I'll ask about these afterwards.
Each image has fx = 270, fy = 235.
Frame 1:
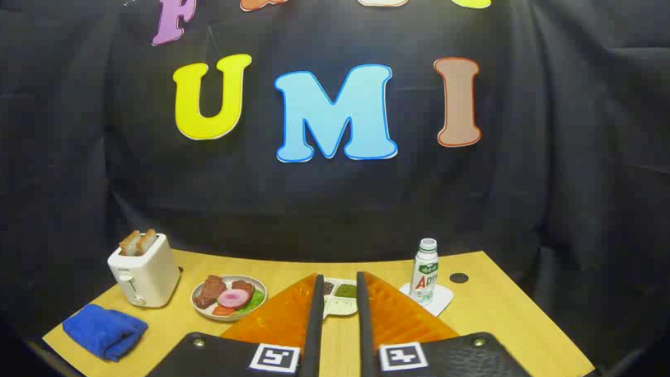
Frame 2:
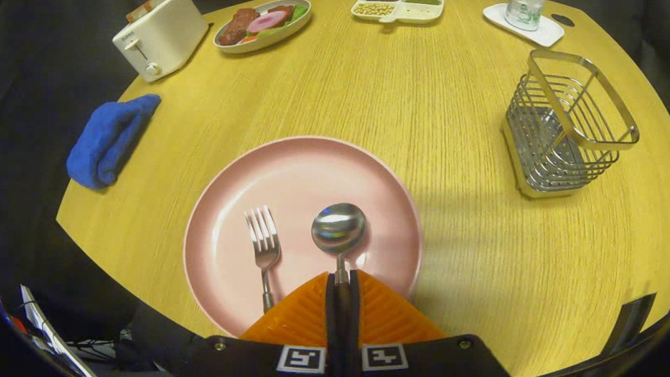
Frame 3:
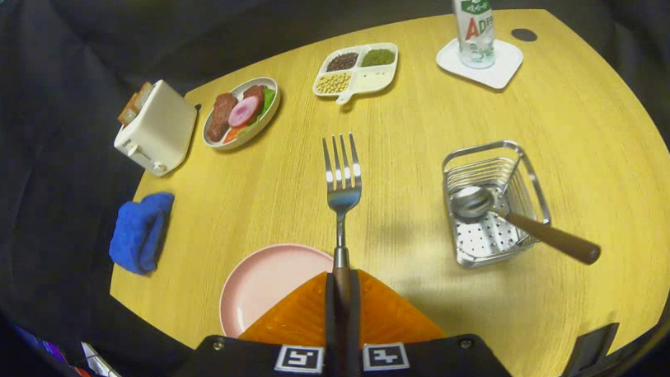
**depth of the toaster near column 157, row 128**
Depth: 46.3 centimetres.

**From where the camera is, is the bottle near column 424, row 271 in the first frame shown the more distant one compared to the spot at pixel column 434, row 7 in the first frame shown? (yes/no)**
no

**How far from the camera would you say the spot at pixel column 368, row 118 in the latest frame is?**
About 39.1 centimetres from the camera.

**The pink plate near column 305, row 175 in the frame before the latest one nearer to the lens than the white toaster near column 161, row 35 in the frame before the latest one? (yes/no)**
yes

